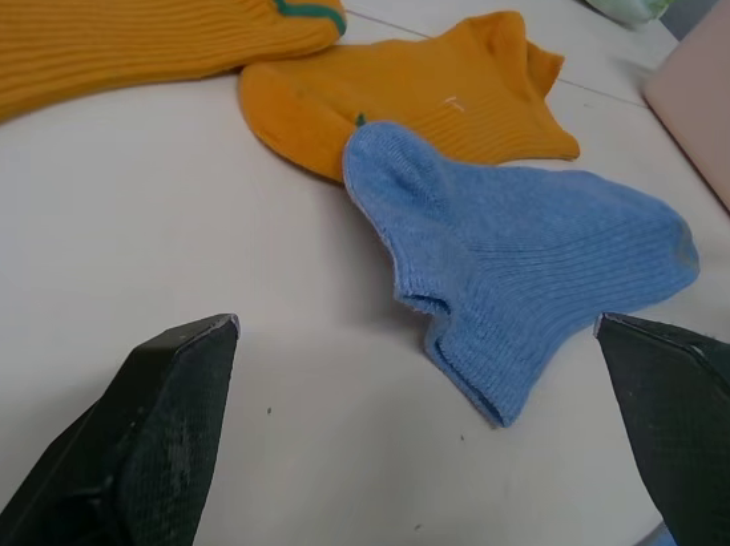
So how far away from us is point 278,254 in this picture? Use cm. Just the number.
15.0

Tell me the distance from the viewpoint to point 650,226. Use cm. Just the number.
24.7

Compare the depth of point 251,191 and point 427,81. Which is farther?
point 427,81

What's the depth to point 492,202? Use cm. Just the number.
20.8

Verify: point 424,431 has smaller depth from the camera than point 81,440. Return a boolean.
false

